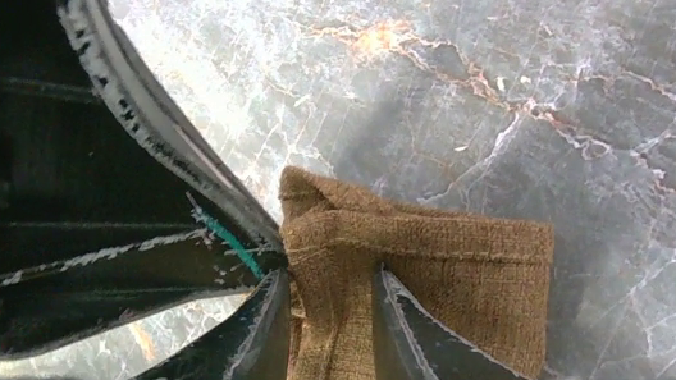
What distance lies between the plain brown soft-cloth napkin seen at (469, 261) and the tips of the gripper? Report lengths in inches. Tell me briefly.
1.5 inches, roughly.
